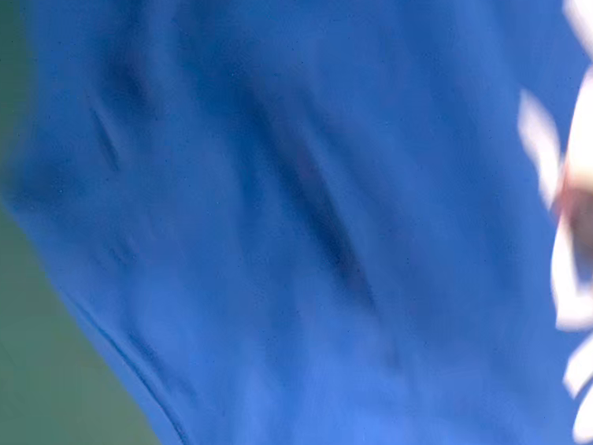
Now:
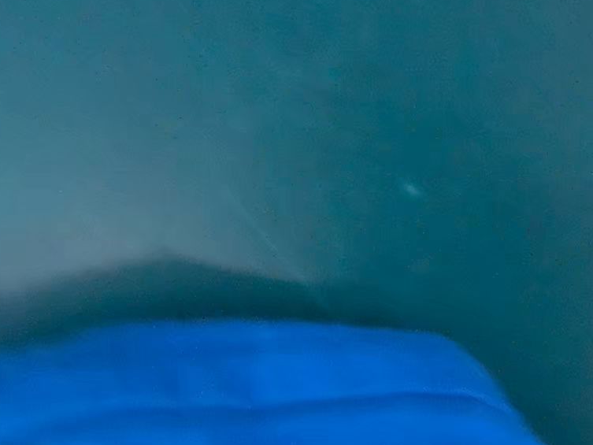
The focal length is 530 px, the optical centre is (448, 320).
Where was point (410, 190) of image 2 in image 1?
out of view
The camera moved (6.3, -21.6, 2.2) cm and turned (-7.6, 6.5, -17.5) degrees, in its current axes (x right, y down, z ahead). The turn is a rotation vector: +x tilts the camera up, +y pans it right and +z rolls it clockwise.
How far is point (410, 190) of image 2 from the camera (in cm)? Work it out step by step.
In image 1: out of view, so can't triangulate
Estimated depth ≈ 7.1 cm
